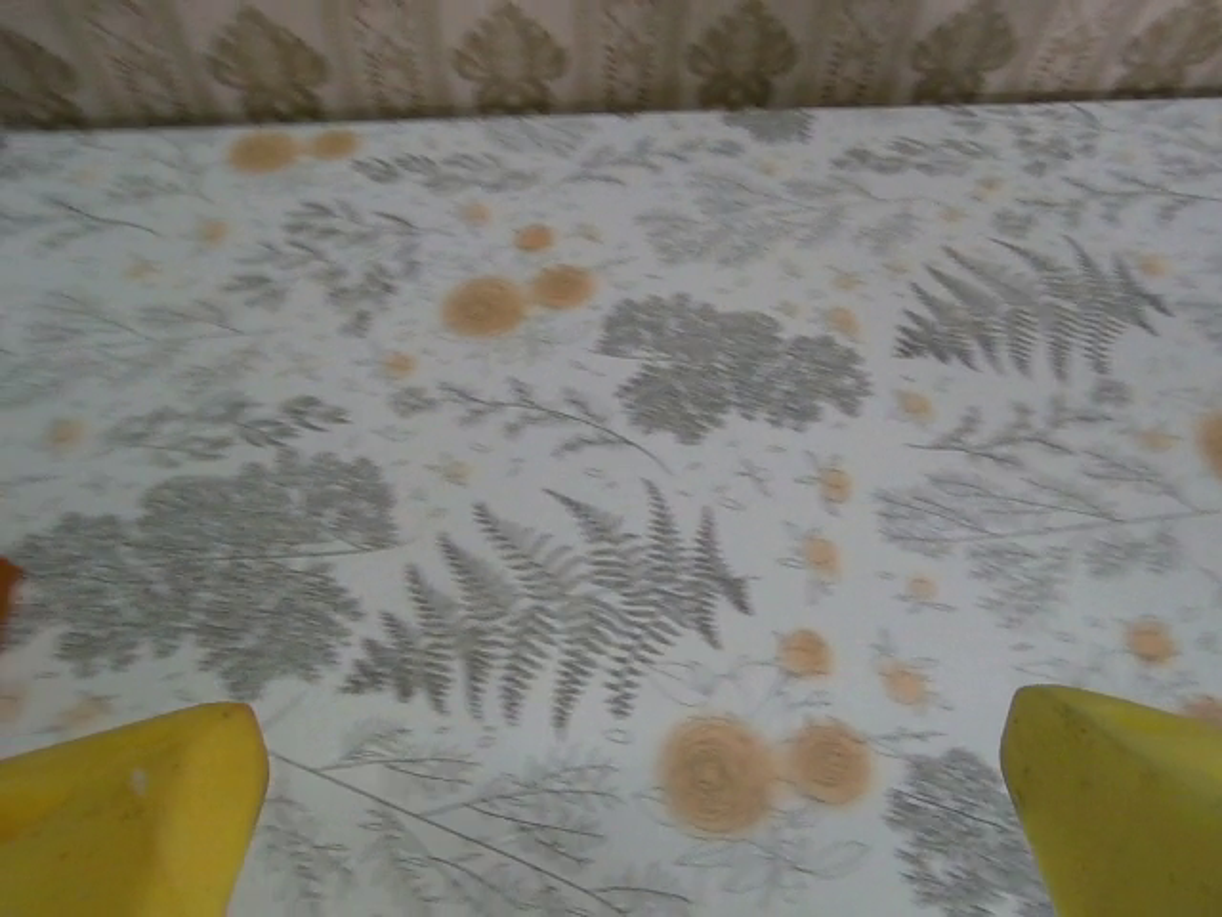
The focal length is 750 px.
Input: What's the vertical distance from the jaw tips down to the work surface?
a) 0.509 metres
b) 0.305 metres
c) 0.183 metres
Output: c)
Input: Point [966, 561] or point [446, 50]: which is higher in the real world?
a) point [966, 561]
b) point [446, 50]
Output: b)
